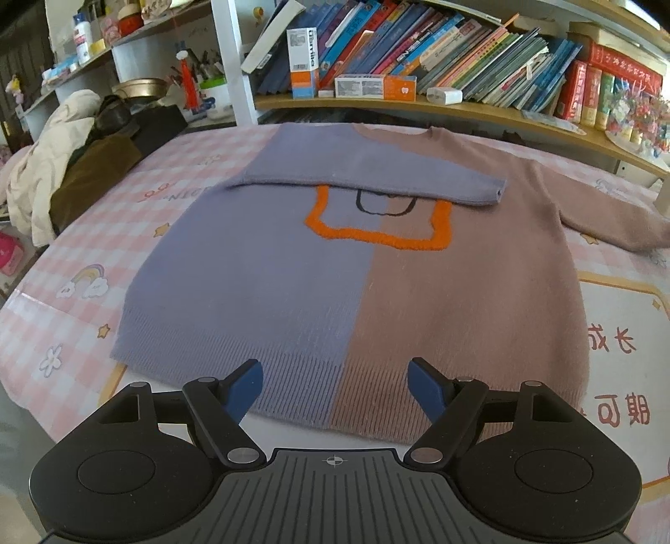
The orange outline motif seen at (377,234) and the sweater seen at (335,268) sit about 5.4 centimeters from each other.
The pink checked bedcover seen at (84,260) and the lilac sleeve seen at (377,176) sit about 37.8 centimeters from each other.
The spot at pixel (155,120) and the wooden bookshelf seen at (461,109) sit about 62.4 centimeters from each other.
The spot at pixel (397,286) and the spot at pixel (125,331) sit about 21.1 centimeters from each other.
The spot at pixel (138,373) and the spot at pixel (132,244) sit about 18.4 centimeters from each other.
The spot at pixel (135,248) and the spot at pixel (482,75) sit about 61.3 centimeters from each other.
